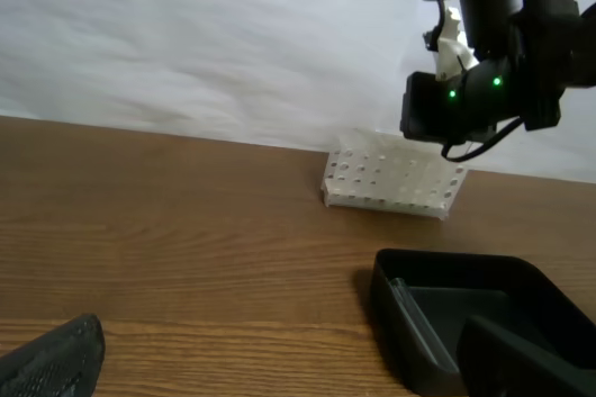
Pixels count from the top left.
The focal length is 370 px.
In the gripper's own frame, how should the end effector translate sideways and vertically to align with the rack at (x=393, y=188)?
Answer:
14.4 cm right and 12.5 cm down
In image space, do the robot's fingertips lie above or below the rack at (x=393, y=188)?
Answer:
below
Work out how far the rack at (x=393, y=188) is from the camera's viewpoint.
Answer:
49.1 cm
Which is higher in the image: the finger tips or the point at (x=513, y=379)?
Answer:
the finger tips
